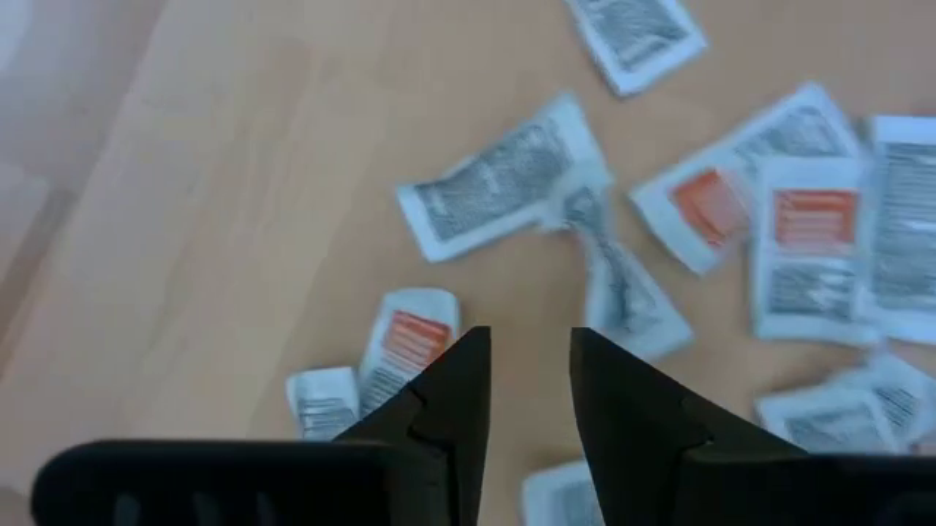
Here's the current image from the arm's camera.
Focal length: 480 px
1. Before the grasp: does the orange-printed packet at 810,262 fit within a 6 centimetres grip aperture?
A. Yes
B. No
A
